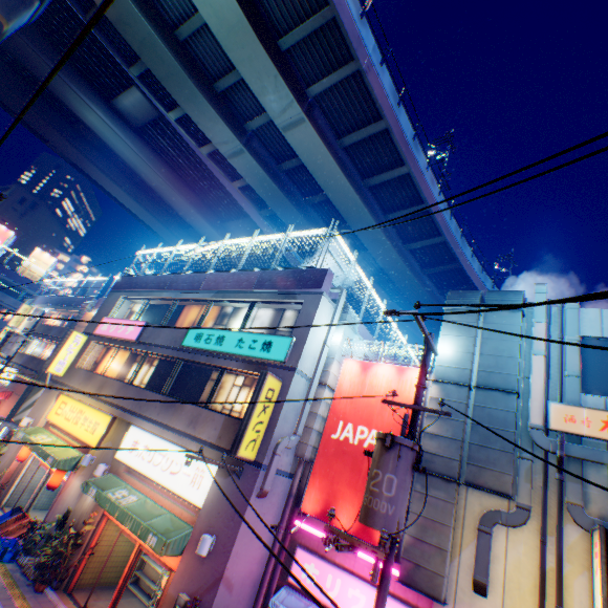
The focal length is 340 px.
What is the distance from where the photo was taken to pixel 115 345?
58.6 ft

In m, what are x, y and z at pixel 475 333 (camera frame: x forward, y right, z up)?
(10.22, 5.23, -0.91)

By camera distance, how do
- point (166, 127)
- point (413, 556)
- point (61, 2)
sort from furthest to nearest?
1. point (166, 127)
2. point (61, 2)
3. point (413, 556)

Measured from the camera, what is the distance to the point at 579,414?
8.03 metres

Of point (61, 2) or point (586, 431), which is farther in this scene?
point (61, 2)

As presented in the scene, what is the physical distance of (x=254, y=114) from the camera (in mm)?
21755

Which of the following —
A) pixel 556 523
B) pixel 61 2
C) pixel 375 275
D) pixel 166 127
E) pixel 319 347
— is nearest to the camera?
pixel 556 523

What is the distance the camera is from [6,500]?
15.9 meters

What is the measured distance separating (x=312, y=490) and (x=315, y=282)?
692 cm

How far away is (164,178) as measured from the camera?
30636 millimetres

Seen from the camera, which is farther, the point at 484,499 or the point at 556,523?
the point at 484,499

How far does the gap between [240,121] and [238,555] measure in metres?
23.3

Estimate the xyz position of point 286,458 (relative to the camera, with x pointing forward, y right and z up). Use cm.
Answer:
(1070, -55, -491)

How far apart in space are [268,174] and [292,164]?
1.89 m

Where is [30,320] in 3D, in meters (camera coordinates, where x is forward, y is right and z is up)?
(34.92, -28.33, -1.66)

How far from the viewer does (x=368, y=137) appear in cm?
2074

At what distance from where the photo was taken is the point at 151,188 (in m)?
35.2

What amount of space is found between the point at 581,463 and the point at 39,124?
137ft

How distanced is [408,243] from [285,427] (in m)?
21.4

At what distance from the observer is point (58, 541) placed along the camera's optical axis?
11.7 meters

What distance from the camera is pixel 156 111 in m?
25.8

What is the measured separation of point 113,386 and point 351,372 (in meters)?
11.4

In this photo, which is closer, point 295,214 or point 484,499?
point 484,499
